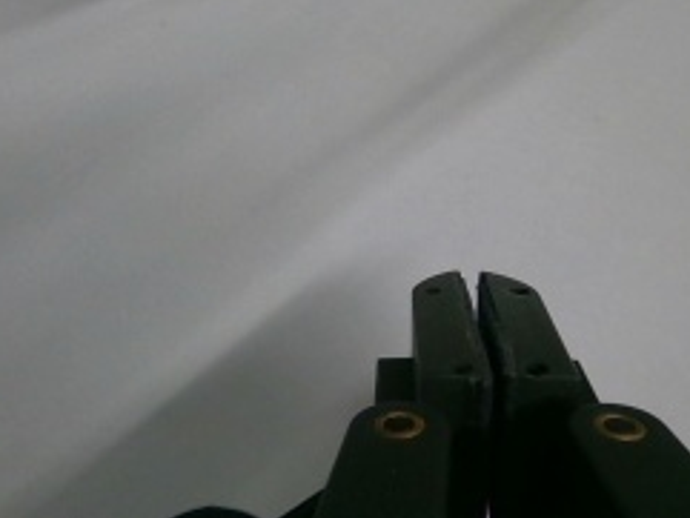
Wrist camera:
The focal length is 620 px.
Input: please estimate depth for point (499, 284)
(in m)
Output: It's roughly 0.104 m from the lens.
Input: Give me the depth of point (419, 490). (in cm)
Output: 6.1 cm from the camera.
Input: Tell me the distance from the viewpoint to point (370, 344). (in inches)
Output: Around 5.3 in.
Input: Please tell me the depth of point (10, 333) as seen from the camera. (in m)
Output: Its depth is about 0.113 m.
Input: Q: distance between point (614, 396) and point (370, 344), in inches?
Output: I'd say 2.6 in.
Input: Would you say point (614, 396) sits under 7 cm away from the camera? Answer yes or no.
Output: No.
